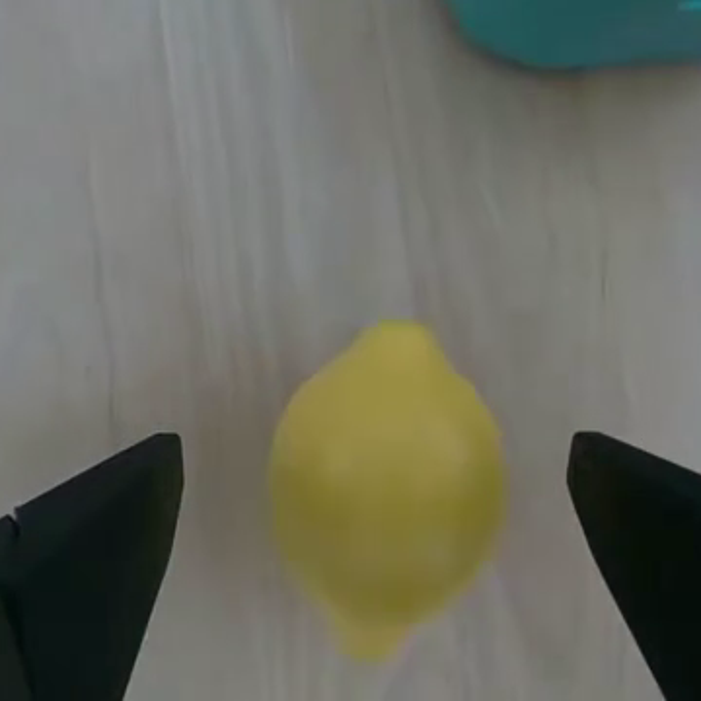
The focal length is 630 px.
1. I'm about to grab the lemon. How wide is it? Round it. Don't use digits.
Four centimetres
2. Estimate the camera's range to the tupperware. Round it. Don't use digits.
Twelve centimetres
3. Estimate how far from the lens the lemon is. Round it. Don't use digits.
Ten centimetres
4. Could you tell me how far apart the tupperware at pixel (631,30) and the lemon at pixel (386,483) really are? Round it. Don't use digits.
Ten centimetres
